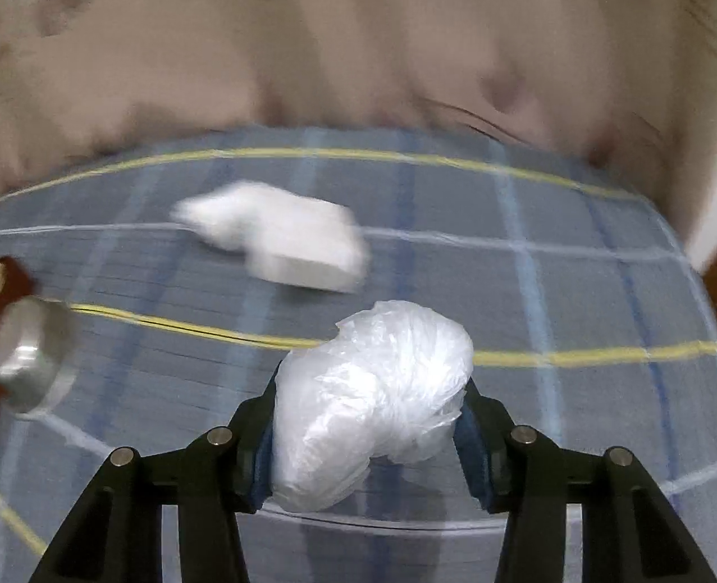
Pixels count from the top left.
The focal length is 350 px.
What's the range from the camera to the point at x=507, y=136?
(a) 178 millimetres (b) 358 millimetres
(b) 358 millimetres

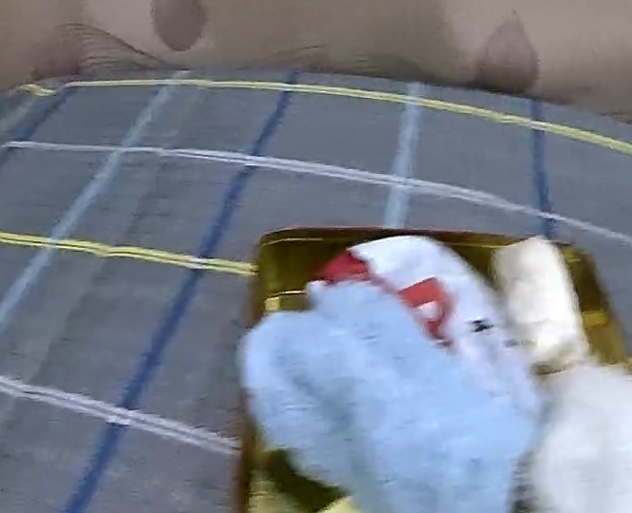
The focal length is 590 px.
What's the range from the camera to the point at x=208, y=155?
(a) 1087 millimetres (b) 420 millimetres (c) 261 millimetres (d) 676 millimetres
(b) 420 millimetres

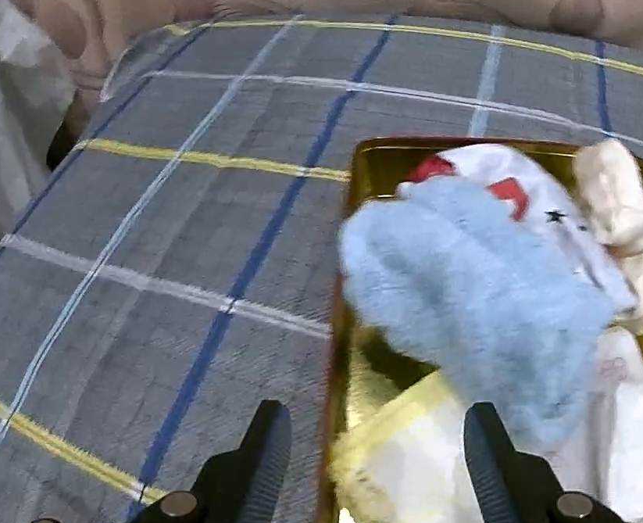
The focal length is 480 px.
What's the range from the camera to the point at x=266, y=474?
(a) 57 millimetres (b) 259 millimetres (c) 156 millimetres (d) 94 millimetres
(d) 94 millimetres

